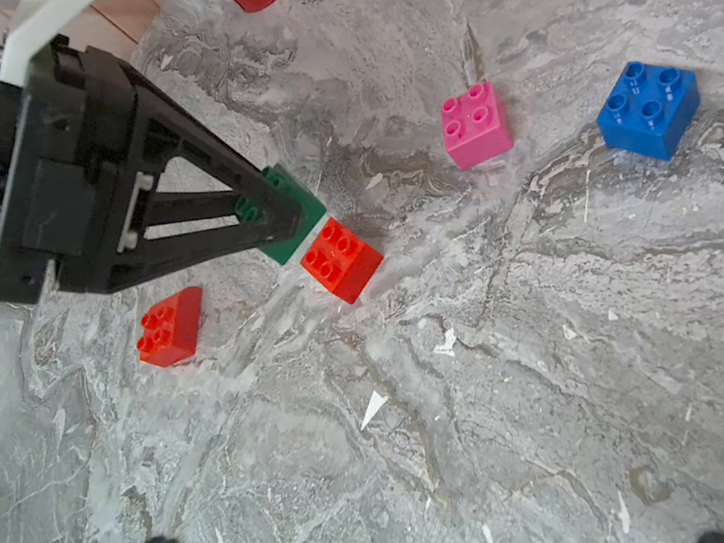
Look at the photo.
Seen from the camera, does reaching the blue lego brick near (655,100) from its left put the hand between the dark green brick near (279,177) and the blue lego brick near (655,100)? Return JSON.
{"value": "yes"}

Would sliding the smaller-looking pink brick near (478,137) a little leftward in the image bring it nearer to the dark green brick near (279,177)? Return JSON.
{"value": "yes"}

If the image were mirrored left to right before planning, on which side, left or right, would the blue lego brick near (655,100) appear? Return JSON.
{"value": "left"}

